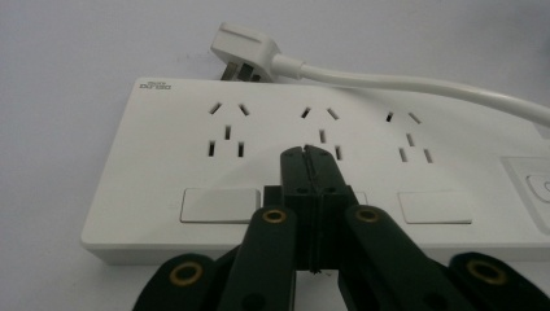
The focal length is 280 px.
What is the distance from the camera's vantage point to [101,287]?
110 millimetres

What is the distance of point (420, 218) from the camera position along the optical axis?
114 mm

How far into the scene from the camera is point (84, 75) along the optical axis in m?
0.171

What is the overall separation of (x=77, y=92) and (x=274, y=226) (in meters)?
0.159

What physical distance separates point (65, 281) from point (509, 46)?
0.341 m

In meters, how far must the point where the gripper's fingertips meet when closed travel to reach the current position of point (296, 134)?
0.025

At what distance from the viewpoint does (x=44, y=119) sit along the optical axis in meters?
0.151

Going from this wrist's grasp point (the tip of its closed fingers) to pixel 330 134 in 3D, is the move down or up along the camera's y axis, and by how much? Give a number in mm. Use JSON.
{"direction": "up", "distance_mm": 18}

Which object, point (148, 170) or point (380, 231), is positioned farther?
point (148, 170)

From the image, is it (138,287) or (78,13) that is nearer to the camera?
(138,287)

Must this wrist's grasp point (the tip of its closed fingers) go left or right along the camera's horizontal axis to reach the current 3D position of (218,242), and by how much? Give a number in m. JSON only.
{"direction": "left", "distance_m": 0.030}

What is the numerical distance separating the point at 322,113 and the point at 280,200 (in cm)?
6.9

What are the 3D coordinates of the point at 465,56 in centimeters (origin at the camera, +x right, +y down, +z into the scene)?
(15.1, -7.9, 22.3)

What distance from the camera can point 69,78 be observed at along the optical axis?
0.554 ft

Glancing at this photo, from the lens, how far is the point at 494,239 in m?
0.113

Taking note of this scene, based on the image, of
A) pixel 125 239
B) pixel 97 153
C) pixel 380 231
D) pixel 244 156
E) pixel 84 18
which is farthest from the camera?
pixel 84 18

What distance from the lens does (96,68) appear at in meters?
0.176

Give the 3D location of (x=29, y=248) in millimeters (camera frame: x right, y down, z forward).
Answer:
(-102, 38, 116)

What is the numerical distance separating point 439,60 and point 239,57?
0.162 meters

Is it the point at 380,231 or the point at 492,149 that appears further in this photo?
the point at 492,149

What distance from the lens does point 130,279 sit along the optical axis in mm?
113

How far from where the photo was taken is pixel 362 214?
0.244 ft

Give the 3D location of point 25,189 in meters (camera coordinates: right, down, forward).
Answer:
(-0.115, 0.016, 0.129)

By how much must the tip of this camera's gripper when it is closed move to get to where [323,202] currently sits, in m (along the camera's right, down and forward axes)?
(0.004, 0.006, -0.035)

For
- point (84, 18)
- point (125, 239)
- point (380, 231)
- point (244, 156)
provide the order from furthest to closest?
point (84, 18)
point (244, 156)
point (125, 239)
point (380, 231)

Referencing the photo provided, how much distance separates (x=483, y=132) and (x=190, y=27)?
0.657ft

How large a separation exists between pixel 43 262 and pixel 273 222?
0.106 metres
